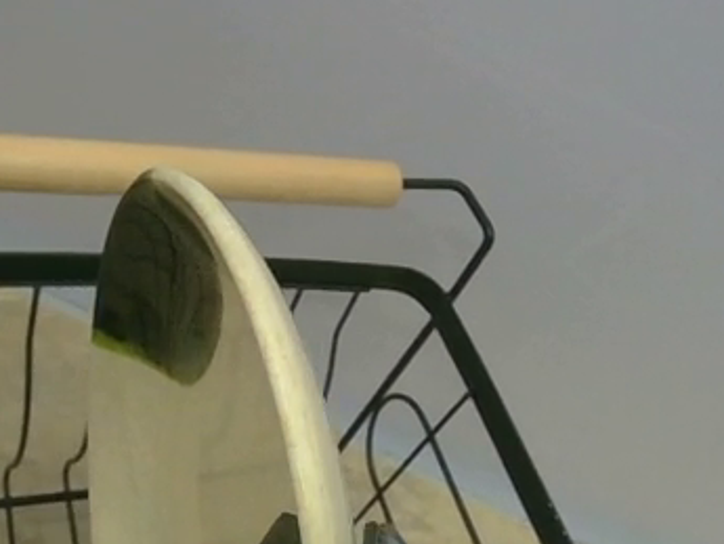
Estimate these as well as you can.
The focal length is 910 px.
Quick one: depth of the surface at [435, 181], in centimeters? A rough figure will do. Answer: 38 cm.
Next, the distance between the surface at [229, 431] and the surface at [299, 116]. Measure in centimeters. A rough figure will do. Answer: 27 cm.
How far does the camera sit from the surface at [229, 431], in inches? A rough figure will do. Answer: 7 in.
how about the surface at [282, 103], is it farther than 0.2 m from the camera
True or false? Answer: True.
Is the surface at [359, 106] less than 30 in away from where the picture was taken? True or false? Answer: True.
